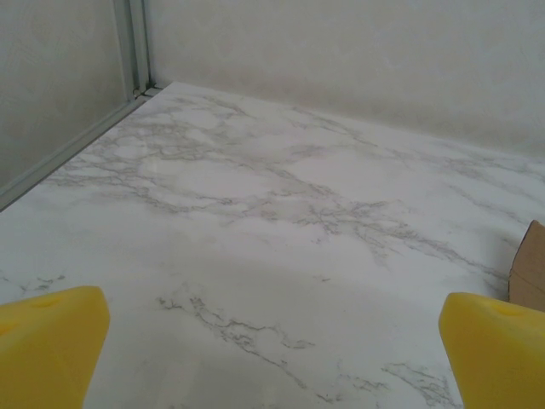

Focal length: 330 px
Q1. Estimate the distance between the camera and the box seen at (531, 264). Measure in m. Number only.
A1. 0.246

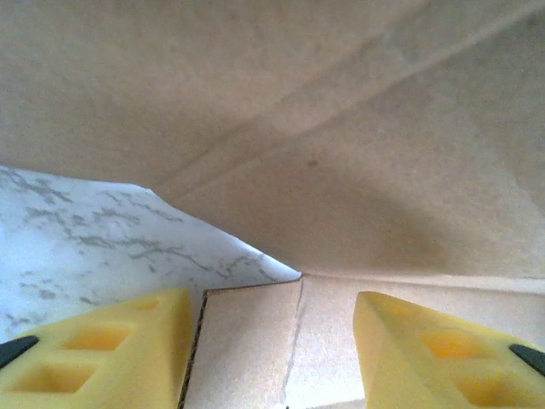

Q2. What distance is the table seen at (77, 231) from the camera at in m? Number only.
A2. 0.081

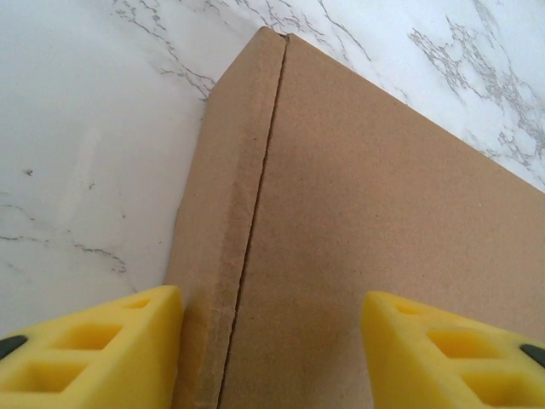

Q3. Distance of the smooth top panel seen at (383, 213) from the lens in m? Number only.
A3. 0.119

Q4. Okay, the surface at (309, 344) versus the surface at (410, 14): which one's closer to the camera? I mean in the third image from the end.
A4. surface at (309, 344)

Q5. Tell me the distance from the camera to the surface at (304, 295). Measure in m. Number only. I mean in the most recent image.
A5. 0.097

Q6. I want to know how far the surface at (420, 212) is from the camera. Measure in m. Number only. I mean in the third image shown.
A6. 0.130

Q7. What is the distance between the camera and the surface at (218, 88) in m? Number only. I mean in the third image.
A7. 0.131

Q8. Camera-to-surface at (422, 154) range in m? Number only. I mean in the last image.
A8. 0.136

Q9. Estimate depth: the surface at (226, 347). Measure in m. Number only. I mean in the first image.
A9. 0.190

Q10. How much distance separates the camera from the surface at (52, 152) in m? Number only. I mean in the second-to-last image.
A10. 0.074

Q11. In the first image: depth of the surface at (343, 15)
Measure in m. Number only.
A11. 0.401

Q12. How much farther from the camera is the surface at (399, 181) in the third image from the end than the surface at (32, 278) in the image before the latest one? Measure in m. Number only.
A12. 0.271

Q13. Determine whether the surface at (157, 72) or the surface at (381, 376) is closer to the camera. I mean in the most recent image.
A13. surface at (381, 376)

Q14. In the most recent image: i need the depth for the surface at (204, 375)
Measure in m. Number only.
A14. 0.079

